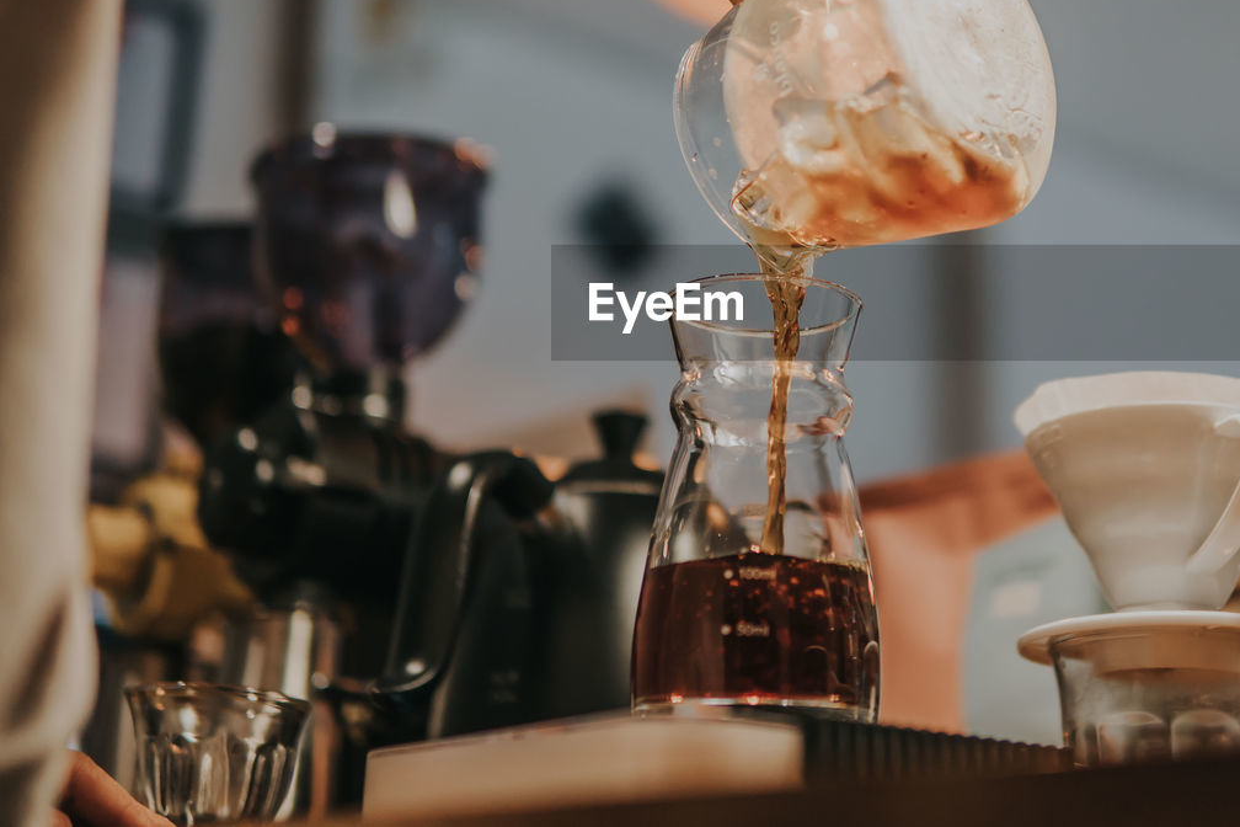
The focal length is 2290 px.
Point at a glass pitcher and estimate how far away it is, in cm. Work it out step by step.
Location: (728, 519)
Opposite edges: (757, 707), (763, 281)
Size in pixels = √((763 - 757)² + (707 - 281)²) = 426 px
Physical size ≈ 15.7 cm
Depth = focal length · physical size / size in pixels = 2290 · 15.7 / 426 = 84.4 cm
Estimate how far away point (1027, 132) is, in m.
0.823
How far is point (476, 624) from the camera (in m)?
0.986
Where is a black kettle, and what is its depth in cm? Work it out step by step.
Location: (520, 591)
Opposite edges: (413, 739), (642, 417)
Size in pixels = √((642 - 413)² + (739 - 417)²) = 395 px
Physical size ≈ 17.0 cm
Depth = focal length · physical size / size in pixels = 2290 · 17.0 / 395 = 98.6 cm
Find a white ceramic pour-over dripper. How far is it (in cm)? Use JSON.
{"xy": [1164, 476], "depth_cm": 81.8}
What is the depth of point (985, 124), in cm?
80.4
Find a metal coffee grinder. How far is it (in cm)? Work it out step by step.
Location: (393, 497)
Opposite edges: (316, 129), (472, 730)
Size in pixels = √((472 - 316)² + (730 - 129)²) = 621 px
Physical size ≈ 31.8 cm
Depth = focal length · physical size / size in pixels = 2290 · 31.8 / 621 = 117.3 cm
